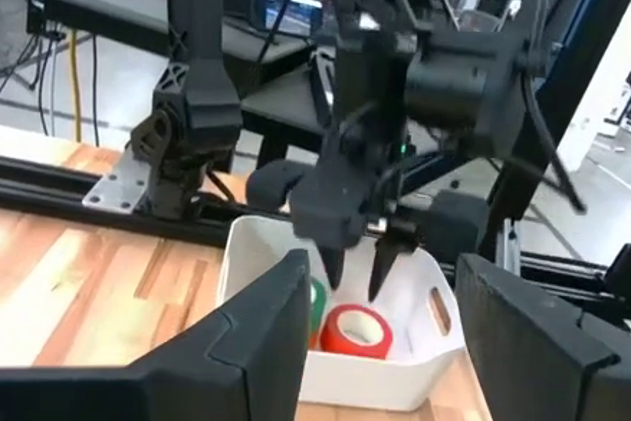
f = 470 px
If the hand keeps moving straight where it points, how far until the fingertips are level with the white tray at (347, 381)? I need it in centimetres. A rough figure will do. 19 centimetres
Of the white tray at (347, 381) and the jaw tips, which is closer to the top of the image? the jaw tips
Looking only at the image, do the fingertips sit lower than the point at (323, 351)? no
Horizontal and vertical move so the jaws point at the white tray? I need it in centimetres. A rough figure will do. 1 centimetre to the left, 20 centimetres down
